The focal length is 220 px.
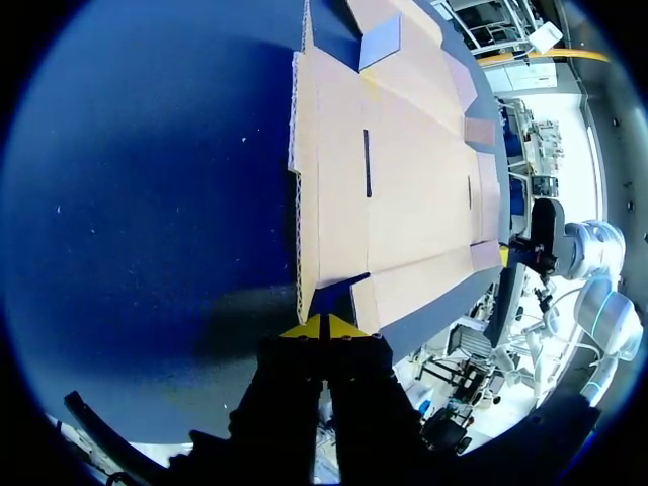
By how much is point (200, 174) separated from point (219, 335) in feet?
0.241

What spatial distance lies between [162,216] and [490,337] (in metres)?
1.563

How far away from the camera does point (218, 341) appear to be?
0.277 ft

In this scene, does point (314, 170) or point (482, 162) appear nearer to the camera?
point (314, 170)

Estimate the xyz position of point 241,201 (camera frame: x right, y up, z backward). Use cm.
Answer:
(-3.7, 1.5, -8.7)

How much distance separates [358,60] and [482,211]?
26.4 centimetres

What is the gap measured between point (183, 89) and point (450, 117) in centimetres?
25.7

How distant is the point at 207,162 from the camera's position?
0.251ft

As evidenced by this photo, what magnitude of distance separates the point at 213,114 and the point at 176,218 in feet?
0.157

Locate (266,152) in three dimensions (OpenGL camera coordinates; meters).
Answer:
(-0.027, 0.039, -0.091)

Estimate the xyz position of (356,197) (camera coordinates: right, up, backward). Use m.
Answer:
(0.018, 0.022, -0.120)

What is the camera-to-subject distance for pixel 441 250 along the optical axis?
185 mm

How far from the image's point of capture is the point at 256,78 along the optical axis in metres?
0.082

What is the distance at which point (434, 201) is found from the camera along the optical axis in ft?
0.561

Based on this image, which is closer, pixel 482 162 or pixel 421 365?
pixel 482 162

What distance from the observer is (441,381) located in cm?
246.6

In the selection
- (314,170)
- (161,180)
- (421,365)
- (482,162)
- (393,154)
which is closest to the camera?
(161,180)

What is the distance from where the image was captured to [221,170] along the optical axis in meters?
0.081

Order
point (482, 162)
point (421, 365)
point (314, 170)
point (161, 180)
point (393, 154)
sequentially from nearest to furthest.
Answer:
point (161, 180), point (314, 170), point (393, 154), point (482, 162), point (421, 365)

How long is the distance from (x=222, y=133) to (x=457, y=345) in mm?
2086

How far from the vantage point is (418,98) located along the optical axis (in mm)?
154

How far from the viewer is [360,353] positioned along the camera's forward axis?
0.074 meters
